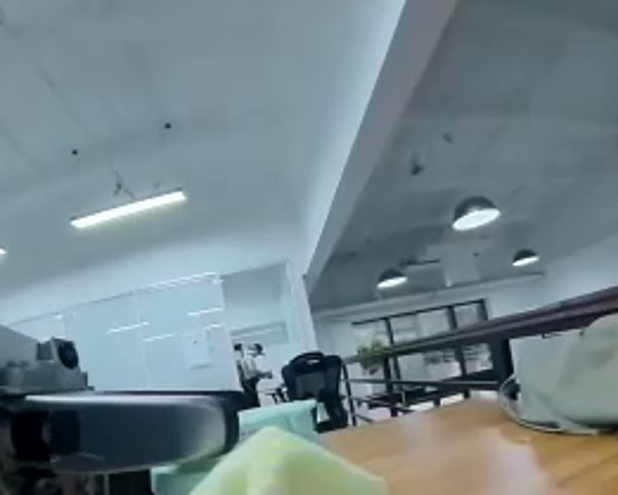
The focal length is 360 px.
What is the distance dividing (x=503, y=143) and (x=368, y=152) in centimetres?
332.1

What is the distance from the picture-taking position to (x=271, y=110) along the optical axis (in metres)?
3.847

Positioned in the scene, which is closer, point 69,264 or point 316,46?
point 316,46

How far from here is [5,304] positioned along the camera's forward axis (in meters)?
3.939

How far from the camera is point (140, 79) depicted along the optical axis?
10.039 feet

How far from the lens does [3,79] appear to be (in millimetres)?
2460

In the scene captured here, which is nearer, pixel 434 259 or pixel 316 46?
pixel 316 46

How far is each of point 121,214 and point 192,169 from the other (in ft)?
3.967

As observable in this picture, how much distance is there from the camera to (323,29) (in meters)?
2.284

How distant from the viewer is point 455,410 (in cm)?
89.4

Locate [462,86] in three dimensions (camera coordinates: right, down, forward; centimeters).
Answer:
(156.9, -170.6, 368.9)

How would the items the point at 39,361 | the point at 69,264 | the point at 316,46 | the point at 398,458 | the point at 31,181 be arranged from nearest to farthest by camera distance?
the point at 39,361, the point at 398,458, the point at 316,46, the point at 31,181, the point at 69,264

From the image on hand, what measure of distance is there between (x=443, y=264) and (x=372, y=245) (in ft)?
4.168

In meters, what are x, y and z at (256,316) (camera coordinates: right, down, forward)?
(-0.673, 0.875, 4.567)

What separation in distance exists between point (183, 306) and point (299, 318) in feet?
4.747

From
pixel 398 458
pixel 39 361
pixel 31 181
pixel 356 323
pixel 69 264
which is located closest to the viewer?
pixel 39 361

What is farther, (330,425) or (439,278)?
(439,278)

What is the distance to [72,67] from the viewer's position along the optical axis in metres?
2.682

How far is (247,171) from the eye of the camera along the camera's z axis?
463.8cm

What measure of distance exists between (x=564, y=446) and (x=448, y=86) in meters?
3.882

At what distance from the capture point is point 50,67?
259.1 centimetres

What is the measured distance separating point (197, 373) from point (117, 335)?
1.155 meters

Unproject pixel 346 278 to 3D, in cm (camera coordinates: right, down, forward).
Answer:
(63.5, 49.8, 603.1)
